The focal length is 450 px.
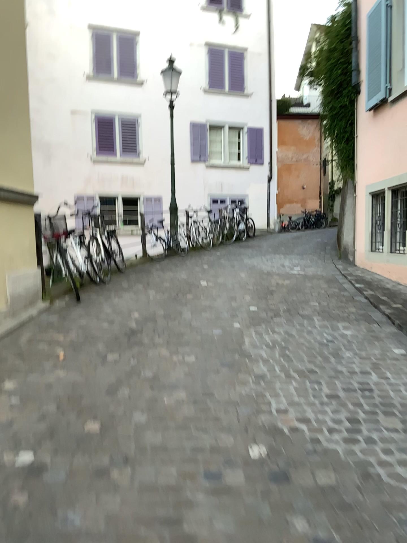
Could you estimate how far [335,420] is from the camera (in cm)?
258

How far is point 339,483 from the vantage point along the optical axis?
2033 mm

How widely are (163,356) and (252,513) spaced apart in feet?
5.67

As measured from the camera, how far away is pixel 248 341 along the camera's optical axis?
3834 millimetres

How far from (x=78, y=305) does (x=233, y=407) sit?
260 cm

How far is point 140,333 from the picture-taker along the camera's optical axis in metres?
3.99

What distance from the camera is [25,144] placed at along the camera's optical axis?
15.0 ft

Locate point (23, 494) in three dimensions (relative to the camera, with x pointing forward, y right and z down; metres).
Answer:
(1.94, -0.77, 0.98)

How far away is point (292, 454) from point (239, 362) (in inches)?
45.5

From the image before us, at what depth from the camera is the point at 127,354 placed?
3.50m

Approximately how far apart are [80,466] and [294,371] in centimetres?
167

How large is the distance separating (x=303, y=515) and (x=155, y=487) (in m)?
0.64

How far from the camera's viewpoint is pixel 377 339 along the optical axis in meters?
3.96

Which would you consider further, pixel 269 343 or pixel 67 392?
pixel 269 343

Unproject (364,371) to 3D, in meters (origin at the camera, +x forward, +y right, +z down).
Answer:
(3.24, 1.16, 0.76)

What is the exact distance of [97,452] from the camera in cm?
224

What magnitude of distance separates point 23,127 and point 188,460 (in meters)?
3.73

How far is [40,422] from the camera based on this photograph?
8.23 feet

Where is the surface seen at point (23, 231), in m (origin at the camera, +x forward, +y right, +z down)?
(4.64, -1.84, -0.35)
